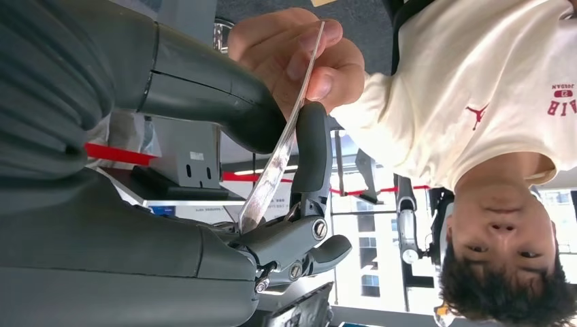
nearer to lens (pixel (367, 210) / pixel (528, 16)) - Pixel (528, 16).
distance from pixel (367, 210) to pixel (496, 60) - 496.9 centimeters.
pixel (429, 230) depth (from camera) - 176.1 centimeters.
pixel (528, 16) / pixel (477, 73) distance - 13.3 centimeters.
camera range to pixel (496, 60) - 57.6 centimeters.
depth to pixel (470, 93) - 59.4 centimeters.
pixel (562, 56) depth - 56.2 centimeters.
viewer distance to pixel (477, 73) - 58.4 centimeters.
